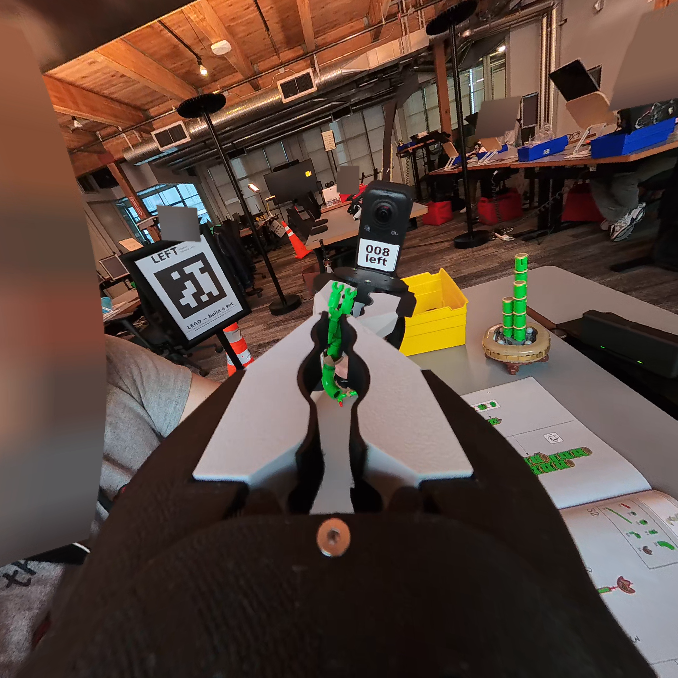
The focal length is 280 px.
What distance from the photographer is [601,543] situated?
0.27m

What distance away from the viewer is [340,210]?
292.7 cm

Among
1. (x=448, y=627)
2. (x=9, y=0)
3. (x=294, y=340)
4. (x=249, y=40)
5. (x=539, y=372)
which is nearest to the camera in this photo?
(x=448, y=627)

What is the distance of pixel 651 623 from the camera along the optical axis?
222 millimetres

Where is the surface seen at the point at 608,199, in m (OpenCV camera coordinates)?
(2.098, -1.088, 2.217)

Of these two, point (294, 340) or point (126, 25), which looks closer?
point (294, 340)

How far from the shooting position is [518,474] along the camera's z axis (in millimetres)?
64

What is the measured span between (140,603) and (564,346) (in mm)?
625

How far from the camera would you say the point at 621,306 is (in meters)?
0.54

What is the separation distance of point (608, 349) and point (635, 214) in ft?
8.69

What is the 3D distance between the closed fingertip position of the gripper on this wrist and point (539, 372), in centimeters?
46.4

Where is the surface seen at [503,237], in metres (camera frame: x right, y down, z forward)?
(1.706, -1.056, 2.958)

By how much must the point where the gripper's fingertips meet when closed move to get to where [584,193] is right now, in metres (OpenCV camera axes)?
(2.230, -1.303, 2.424)

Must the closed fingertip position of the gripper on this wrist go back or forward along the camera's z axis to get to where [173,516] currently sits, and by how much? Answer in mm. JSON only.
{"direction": "back", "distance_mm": 96}

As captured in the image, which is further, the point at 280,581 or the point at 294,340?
the point at 294,340

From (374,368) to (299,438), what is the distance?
0.04 metres

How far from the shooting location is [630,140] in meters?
1.52

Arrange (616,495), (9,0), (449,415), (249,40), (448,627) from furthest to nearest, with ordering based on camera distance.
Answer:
(249,40), (9,0), (616,495), (449,415), (448,627)

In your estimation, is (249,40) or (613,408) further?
(249,40)

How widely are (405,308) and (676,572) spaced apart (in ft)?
1.05

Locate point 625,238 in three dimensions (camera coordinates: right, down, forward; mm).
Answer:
(2232, -781, 2218)

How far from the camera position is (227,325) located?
95.6cm

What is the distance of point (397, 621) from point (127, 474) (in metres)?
0.43

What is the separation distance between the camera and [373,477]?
0.07 meters

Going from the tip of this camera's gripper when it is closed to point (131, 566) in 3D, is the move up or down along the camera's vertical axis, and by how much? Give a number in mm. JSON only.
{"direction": "down", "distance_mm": 53}

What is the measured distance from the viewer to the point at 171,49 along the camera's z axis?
4334mm

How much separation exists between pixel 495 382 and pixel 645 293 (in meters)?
1.90
